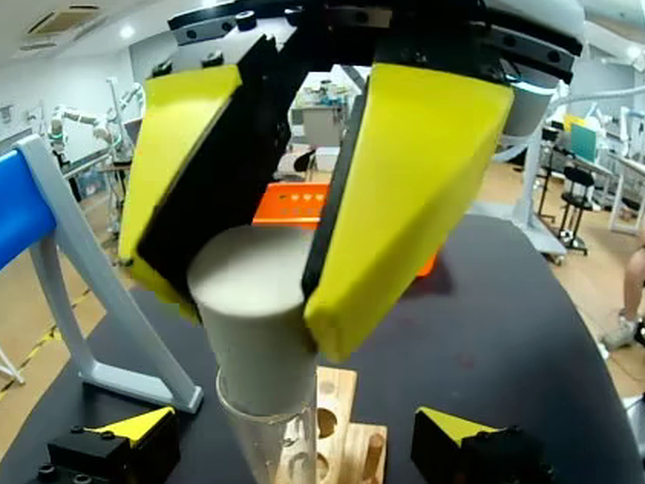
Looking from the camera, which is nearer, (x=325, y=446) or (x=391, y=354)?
(x=325, y=446)

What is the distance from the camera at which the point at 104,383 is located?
27.0 centimetres

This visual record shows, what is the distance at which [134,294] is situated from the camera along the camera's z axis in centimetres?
43.4

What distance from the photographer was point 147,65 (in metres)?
4.729

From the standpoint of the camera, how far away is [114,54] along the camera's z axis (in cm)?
430.4

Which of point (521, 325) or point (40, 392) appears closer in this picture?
point (521, 325)

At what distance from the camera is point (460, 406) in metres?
0.260

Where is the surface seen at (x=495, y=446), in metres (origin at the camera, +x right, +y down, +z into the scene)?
(0.055, 0.059, 0.074)

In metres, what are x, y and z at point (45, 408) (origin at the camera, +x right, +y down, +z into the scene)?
(-0.323, 0.180, 0.237)

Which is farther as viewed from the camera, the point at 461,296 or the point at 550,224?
the point at 550,224

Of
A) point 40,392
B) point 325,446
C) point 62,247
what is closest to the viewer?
point 325,446

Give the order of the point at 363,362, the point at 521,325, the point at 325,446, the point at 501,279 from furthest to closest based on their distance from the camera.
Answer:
the point at 501,279, the point at 521,325, the point at 363,362, the point at 325,446

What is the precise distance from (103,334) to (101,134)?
2.508 m

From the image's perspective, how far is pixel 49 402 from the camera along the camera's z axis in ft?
0.806

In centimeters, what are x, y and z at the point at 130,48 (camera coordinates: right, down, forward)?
(-339.1, -386.0, 454.5)

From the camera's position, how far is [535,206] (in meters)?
2.885

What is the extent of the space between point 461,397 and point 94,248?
13.58 inches

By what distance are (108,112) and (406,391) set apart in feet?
12.434

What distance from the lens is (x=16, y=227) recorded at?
13.9cm

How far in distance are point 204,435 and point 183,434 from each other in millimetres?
22

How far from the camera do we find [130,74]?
482.3 centimetres

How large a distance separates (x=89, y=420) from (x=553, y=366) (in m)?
0.522

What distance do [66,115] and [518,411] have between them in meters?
2.904
